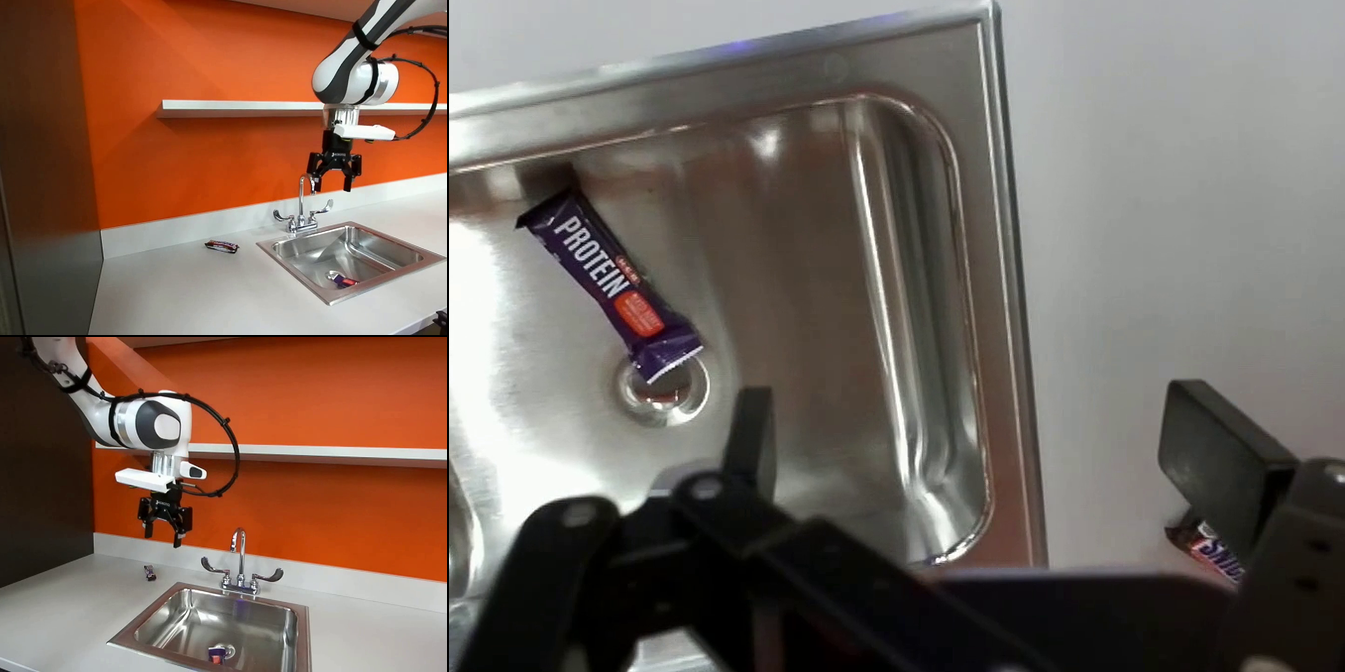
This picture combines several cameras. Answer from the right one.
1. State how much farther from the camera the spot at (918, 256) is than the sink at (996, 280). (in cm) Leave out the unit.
6.4
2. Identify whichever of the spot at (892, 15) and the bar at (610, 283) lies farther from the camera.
bar at (610, 283)
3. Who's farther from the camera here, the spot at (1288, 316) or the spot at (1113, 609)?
spot at (1288, 316)
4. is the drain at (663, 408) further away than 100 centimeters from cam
nope
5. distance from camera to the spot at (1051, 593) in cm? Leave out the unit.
9.4
